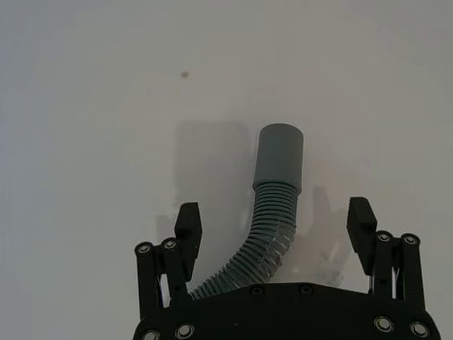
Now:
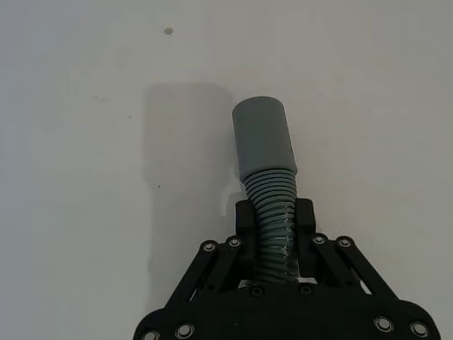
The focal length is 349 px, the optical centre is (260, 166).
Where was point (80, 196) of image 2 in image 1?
[108, 213]
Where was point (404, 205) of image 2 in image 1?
[388, 223]
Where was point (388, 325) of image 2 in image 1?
on the gripper
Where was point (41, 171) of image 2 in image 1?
[77, 193]
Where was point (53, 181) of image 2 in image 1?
[87, 201]
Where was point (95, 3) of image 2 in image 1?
[125, 53]
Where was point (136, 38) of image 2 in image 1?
[158, 81]
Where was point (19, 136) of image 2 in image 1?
[60, 164]
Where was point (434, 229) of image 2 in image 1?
hidden
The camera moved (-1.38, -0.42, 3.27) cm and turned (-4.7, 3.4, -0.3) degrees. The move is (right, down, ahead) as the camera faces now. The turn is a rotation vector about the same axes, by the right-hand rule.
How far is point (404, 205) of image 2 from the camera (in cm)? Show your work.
Same point in image 1: (388, 223)
Lens distortion: small
Corrected for the turn = (388, 223) rotated by (4.7, -3.4, 0.3) degrees = (364, 194)
Disparity in x = 364 - 404 = -40 px
Pixels from centre = 364 - 260 = 104 px
Depth = (focal length * move right - pixels from centre * move ahead) / disparity = (349 * (-1.38) - 104 * 3.27) / (-40) = (-481.62 - 340.08) / (-40) = -821.7 / (-40) = 20.5 cm
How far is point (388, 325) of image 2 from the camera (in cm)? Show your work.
Same point in image 1: it moves with the camera, so can't triangulate
Depth ~ 10.5 cm
